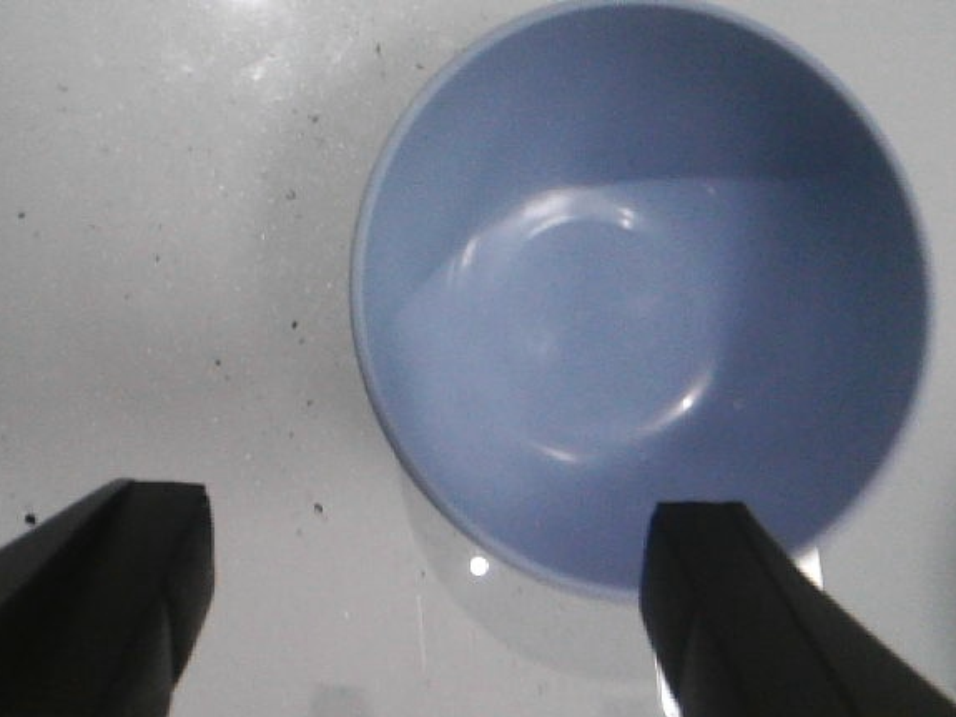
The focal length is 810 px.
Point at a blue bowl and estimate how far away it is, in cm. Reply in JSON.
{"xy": [637, 262], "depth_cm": 23.5}
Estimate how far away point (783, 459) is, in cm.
20.7
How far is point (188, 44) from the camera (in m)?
0.237
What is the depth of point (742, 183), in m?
0.222
